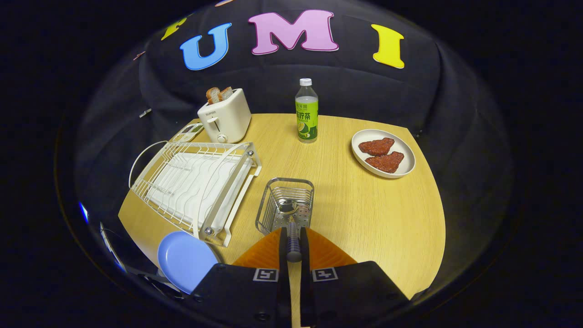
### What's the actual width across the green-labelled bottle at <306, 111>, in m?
0.058

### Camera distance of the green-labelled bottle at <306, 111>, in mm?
350

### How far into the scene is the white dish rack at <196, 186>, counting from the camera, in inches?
13.1

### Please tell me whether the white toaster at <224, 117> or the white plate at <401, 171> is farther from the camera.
white toaster

